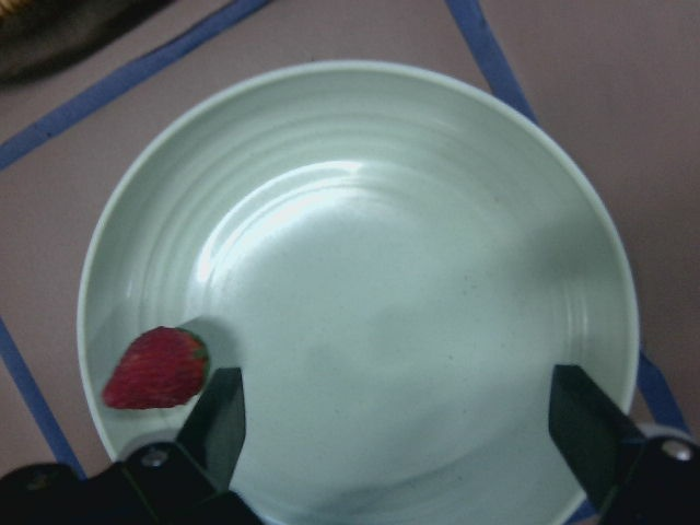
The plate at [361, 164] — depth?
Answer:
19.0 centimetres
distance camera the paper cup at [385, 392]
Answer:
The camera can't see the paper cup from here.
